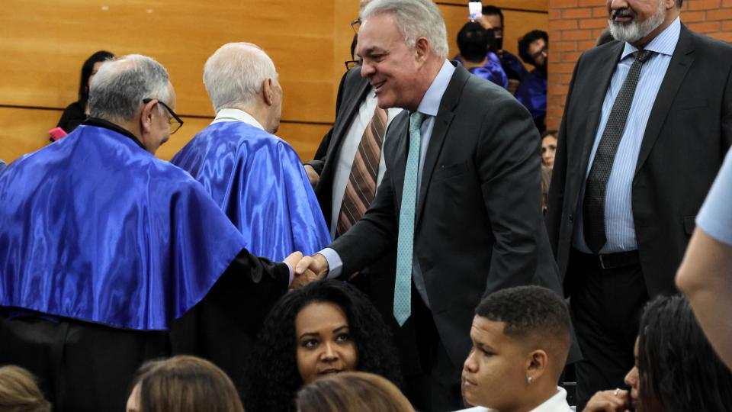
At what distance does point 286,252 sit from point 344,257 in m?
0.43

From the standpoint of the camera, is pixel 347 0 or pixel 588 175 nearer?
pixel 588 175

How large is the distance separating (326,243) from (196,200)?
2.69 feet

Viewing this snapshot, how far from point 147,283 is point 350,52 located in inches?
182

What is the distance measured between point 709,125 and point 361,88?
157 cm

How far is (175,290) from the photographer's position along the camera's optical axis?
387 centimetres

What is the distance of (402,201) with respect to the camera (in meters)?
3.90

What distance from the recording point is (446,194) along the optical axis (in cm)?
374

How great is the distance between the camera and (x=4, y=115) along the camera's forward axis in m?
7.15

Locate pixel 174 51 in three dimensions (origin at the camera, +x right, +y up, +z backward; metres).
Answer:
(-1.23, 0.99, -7.64)

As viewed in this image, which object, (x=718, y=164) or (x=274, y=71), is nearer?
(x=718, y=164)

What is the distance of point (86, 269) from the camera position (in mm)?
3752

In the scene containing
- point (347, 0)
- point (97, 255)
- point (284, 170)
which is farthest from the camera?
point (347, 0)

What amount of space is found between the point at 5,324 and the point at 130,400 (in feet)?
3.60

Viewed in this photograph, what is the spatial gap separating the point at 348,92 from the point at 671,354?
277 cm

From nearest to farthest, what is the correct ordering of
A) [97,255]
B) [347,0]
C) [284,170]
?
[97,255], [284,170], [347,0]

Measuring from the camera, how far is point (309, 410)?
2.43 metres

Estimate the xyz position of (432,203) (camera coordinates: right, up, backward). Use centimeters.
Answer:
(21, 1, -378)

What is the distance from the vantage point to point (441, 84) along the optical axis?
3861 mm

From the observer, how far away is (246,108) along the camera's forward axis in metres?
4.79

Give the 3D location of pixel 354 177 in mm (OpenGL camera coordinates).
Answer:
(-47, 115, -4801)

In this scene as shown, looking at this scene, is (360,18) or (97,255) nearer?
(97,255)

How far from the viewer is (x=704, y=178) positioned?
393cm
